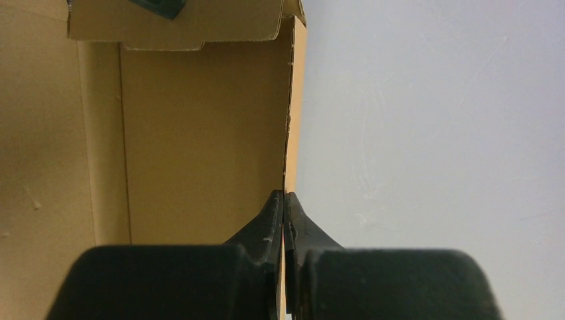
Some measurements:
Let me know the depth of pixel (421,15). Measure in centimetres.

That's 49.4 cm.

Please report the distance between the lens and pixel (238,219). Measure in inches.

7.4 in or so.

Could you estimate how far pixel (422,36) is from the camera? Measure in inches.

Pixel (422,36) sits about 19.5 in away.

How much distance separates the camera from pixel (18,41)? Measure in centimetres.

Roughly 14.1 cm.

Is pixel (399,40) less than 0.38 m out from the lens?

no

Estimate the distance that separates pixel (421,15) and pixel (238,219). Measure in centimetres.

I get 50.0 cm.

